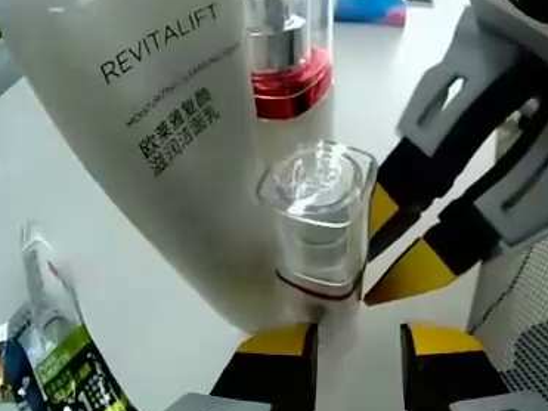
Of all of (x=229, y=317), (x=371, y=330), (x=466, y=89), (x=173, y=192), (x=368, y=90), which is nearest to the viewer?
(x=173, y=192)

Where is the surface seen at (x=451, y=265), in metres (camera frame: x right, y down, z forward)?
(0.062, 0.022, 0.097)

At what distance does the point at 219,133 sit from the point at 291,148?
0.116 ft

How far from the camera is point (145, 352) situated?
171 millimetres

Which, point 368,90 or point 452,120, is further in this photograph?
point 368,90

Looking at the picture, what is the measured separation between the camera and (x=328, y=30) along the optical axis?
0.324ft

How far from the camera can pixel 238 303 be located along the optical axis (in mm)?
114

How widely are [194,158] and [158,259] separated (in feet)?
0.537

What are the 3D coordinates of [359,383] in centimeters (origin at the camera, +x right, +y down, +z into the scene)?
(4.0, 9.6, 14.4)

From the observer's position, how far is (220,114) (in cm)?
7.3

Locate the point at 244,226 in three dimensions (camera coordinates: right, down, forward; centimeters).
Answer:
(-0.9, 0.6, 9.4)

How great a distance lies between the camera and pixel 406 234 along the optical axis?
0.198m

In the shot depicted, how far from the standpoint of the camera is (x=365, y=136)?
26.6 cm

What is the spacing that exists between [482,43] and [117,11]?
11.5cm

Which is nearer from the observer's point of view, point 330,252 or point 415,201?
point 330,252

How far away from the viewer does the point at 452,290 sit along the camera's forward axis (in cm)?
16.6

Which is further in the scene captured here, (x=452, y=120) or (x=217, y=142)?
(x=452, y=120)

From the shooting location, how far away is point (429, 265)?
104 millimetres

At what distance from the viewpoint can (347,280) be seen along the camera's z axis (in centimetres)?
9.4

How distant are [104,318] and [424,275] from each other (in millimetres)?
204

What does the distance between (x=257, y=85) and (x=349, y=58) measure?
0.334 metres

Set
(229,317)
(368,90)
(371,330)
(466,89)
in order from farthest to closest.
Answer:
(368,90), (371,330), (229,317), (466,89)
